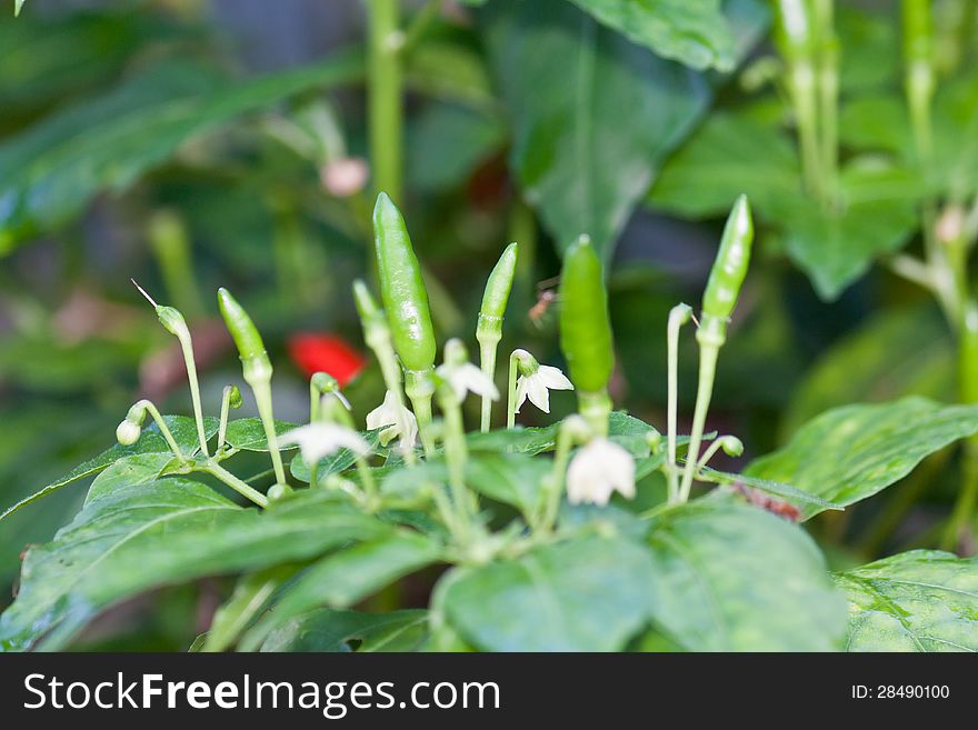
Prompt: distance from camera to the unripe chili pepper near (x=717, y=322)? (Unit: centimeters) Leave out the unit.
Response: 27.1

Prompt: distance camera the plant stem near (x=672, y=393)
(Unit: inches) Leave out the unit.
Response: 10.6

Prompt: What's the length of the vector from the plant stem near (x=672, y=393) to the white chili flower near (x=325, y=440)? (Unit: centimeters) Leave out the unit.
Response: 6.1

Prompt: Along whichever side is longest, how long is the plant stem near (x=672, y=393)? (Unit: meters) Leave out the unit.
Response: 0.033

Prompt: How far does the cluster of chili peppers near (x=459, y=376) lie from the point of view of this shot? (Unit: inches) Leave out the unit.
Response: 10.0

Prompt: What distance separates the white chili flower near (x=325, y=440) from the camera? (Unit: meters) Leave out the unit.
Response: 0.246

